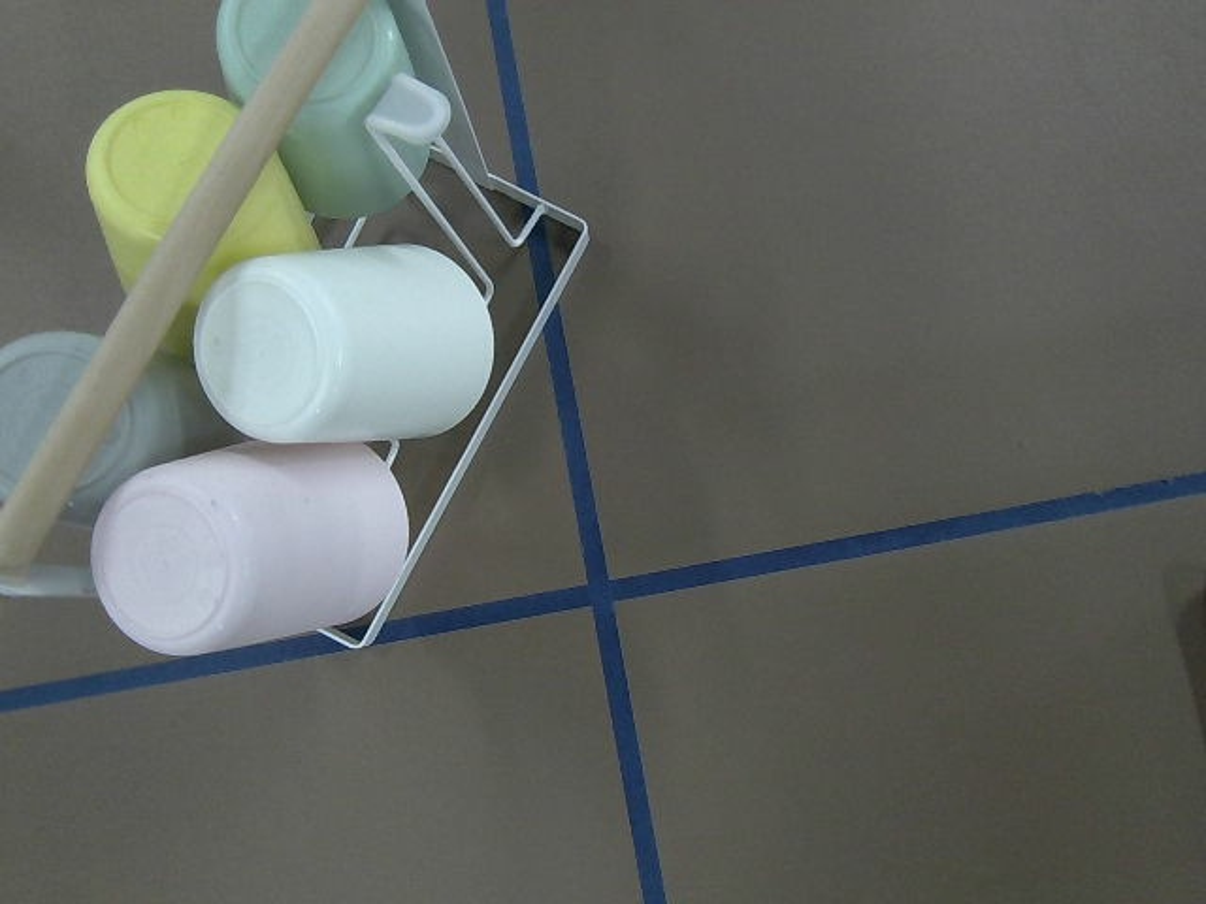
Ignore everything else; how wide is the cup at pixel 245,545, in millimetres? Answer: 61 millimetres
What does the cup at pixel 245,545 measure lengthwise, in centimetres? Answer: 10 centimetres
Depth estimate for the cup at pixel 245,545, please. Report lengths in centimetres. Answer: 26 centimetres
